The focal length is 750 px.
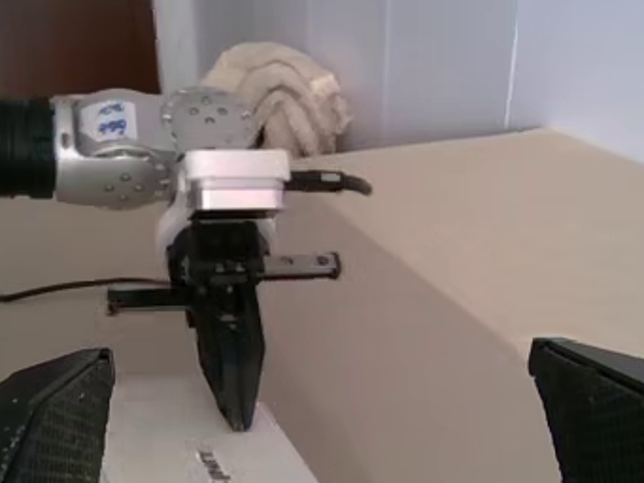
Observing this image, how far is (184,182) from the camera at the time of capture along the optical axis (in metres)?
0.339

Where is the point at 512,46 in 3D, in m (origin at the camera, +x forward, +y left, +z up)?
(0.951, -0.232, 0.237)

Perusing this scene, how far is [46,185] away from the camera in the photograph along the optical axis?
0.375 m

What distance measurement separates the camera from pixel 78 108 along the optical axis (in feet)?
1.229

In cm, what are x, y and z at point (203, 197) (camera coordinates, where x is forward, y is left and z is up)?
(32.6, 5.2, 1.9)

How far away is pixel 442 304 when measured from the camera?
52.4 cm

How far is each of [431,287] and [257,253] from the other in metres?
0.224

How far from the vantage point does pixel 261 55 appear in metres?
1.391

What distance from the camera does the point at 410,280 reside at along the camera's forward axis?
1.845 feet

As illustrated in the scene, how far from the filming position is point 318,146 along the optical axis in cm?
132.5

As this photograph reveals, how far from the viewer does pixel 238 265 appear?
0.352m

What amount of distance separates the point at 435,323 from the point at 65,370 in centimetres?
42.9

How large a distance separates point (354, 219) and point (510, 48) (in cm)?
40.5

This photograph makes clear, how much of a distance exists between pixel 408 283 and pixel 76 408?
1.577 feet

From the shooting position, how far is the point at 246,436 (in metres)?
0.337

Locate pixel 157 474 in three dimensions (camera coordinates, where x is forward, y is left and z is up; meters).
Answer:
(0.311, 0.071, -0.101)

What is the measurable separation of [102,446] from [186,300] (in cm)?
27.3
